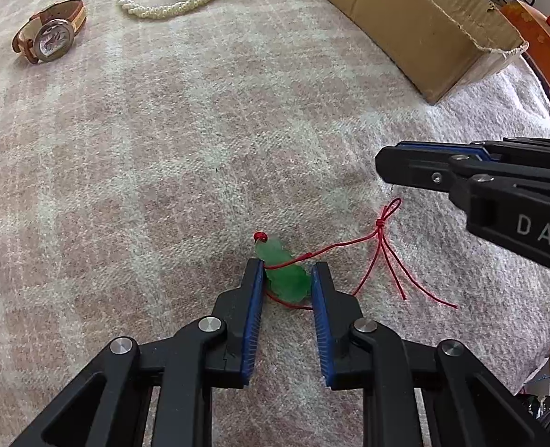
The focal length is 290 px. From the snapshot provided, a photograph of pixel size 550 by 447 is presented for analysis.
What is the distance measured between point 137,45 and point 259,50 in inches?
3.19

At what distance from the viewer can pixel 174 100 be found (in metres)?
0.139

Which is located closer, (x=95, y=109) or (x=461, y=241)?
(x=95, y=109)

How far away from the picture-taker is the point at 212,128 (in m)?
0.138

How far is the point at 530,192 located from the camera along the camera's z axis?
5.8cm

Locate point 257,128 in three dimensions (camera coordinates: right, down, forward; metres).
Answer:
(-0.009, -0.048, 0.142)

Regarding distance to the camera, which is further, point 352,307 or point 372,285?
point 372,285

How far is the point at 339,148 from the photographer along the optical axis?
14.9cm

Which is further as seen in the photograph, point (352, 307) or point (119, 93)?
point (119, 93)

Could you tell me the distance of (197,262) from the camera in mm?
120

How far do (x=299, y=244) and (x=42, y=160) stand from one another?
0.141 m

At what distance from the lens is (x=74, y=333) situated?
9.9cm

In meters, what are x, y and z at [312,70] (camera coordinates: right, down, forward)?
(0.023, -0.095, 0.163)

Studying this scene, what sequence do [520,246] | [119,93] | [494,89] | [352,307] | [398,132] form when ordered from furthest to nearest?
[494,89] > [398,132] > [119,93] > [352,307] > [520,246]

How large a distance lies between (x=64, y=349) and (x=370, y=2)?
0.928ft

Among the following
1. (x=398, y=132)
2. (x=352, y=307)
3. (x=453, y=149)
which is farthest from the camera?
(x=398, y=132)

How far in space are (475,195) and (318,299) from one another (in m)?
0.062

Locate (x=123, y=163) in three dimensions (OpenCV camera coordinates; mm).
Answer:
(-73, -27, 124)

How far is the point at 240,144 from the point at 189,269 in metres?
0.065

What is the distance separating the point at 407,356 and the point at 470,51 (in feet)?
0.567

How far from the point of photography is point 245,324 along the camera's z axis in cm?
8.1

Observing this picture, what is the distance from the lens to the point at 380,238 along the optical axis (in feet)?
0.457

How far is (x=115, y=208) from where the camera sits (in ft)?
0.387
